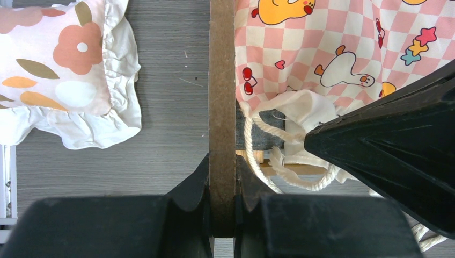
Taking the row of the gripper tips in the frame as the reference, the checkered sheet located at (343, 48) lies above it.
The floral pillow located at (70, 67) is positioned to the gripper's left.
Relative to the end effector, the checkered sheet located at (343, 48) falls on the right.
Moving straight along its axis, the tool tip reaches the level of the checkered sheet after 9.1 cm.
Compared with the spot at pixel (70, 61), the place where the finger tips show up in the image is lower.
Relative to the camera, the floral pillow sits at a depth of 26.2 cm.
